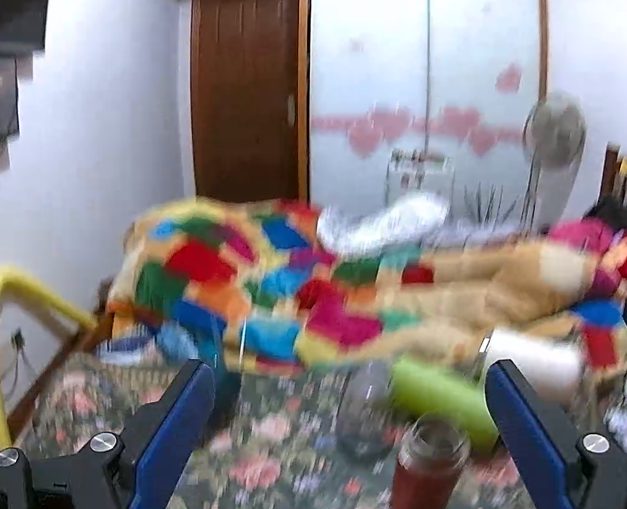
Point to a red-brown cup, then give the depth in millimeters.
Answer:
(424, 474), 260 millimeters

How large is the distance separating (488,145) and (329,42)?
1.157 meters

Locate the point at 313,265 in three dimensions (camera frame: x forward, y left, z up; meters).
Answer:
(0.995, 0.000, -0.027)

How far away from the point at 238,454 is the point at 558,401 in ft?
1.315

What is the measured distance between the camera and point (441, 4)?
183.6 cm

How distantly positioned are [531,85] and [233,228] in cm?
209.4

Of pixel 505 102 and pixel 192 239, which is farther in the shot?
pixel 505 102

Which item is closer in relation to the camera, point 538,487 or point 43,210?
point 538,487

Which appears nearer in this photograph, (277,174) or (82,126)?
(82,126)

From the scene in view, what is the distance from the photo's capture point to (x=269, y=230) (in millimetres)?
1161

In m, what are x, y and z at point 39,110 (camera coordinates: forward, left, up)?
(1.174, 1.132, 0.584)

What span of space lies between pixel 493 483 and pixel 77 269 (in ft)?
5.820

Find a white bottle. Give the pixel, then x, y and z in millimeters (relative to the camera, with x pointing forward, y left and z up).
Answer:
[535,359], at (400, -272, -131)

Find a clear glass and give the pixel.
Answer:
[365, 412]

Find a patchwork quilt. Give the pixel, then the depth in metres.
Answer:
[319, 285], 0.876 metres

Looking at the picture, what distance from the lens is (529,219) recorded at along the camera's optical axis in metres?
2.065

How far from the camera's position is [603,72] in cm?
135.0

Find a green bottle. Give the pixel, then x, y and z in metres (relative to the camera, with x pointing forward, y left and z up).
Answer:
[442,402], at (0.395, -0.146, -0.171)

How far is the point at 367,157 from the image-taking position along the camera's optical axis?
7.353 feet

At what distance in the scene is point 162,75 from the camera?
236.2cm

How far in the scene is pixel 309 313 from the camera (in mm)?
840

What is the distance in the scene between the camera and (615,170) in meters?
1.318
